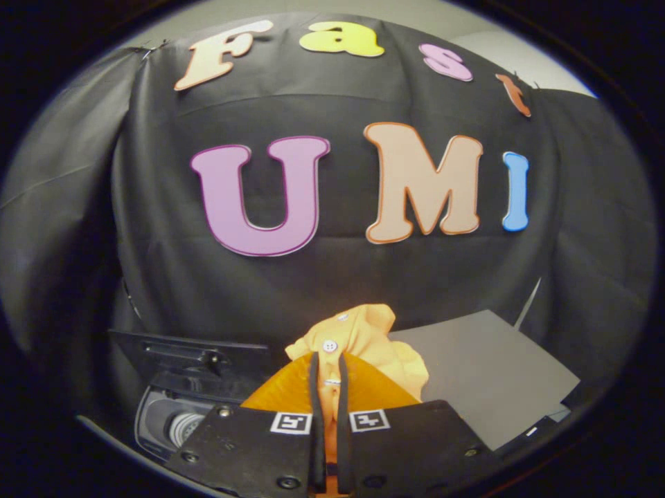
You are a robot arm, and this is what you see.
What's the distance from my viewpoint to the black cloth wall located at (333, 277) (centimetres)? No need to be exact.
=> 54 cm
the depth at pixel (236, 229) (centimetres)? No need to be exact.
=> 49 cm
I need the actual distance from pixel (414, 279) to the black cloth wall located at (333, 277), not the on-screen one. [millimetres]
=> 217 mm
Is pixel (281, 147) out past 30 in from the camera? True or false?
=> False
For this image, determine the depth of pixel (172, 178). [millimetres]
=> 422 mm
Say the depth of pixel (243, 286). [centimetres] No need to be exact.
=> 53 cm
